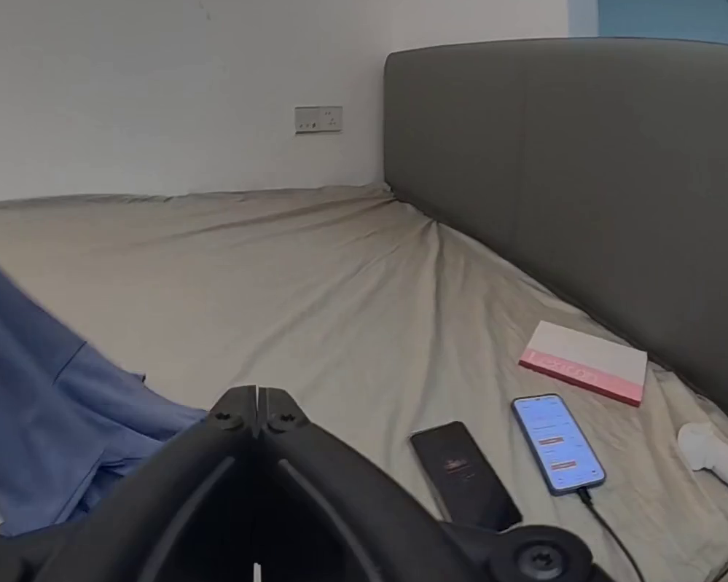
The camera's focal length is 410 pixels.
The camera depth at point column 335, row 14 is 1.226 meters.
The Euclidean distance from point column 442, row 4 to point column 335, row 14 measures 0.403 meters.
In camera coordinates, point column 219, row 291 has a depth of 0.750 meters.
The camera is separated from point column 387, row 13 by 1.286 meters.
